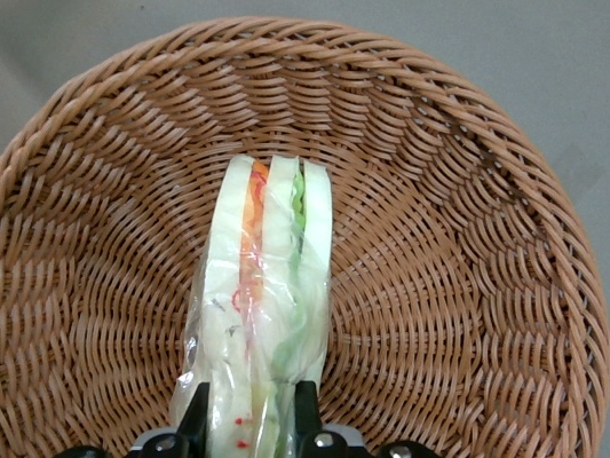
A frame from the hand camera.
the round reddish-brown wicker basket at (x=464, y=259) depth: 23.4cm
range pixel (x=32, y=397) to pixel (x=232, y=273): 14.3cm
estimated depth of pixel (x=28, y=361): 21.9cm
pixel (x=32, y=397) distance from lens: 21.8cm
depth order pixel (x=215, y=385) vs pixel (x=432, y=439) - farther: pixel (x=432, y=439)
